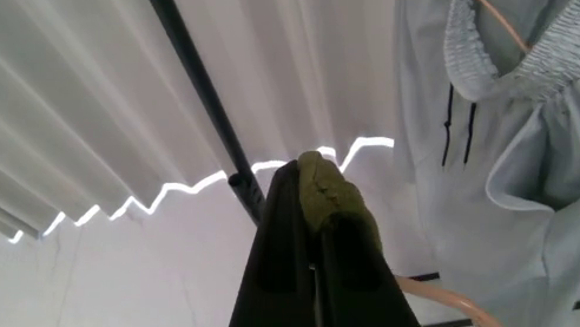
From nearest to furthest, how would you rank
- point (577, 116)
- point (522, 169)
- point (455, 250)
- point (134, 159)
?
point (577, 116)
point (522, 169)
point (455, 250)
point (134, 159)

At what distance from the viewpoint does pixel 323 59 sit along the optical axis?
3.884 feet

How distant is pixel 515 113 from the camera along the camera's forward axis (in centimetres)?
42.4

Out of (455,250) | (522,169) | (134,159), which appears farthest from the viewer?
(134,159)

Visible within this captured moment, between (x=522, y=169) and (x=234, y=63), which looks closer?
(x=522, y=169)

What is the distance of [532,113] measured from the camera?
1.320 feet

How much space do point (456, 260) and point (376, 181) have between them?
724mm

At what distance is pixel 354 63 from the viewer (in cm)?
121.3

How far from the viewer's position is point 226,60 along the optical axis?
113.3cm

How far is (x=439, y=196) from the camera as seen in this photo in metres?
0.65

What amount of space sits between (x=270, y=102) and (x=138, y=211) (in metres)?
0.73

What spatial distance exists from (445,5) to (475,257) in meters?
0.40

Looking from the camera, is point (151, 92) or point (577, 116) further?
point (151, 92)

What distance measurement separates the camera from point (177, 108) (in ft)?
4.03

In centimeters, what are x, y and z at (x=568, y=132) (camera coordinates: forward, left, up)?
(38.5, -27.4, 3.0)

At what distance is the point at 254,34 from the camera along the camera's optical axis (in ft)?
3.56

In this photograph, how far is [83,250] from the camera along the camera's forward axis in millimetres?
1446

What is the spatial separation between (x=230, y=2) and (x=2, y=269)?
1.41 m

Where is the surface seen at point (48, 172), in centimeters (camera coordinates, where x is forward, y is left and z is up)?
(132.4, 87.8, -3.4)

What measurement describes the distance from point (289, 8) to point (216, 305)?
92.6 centimetres

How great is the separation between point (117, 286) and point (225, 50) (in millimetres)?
914

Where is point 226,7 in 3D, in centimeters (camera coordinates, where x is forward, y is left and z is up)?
(100.8, 16.7, 40.9)
